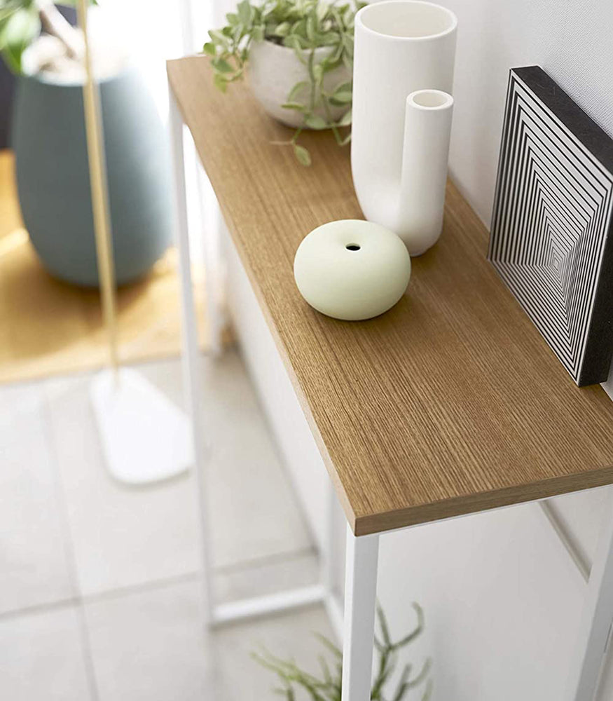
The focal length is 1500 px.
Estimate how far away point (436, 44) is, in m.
1.519
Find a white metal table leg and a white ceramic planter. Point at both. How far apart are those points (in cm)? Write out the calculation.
White metal table leg: pixel (189, 345), depth ≈ 210.8 cm
White ceramic planter: pixel (284, 78), depth ≈ 171.4 cm
Offset across the image ≈ 33.4 cm
Depth offset = 210.8 − 171.4 = 39.4 cm
Straight-line distance = √(offset across the image² + depth offset²) = √(33.4² + 39.4²) = 51.7 cm
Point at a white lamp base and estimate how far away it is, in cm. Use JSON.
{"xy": [139, 428], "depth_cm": 267.4}
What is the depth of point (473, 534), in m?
1.736
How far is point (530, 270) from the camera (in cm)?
150.7
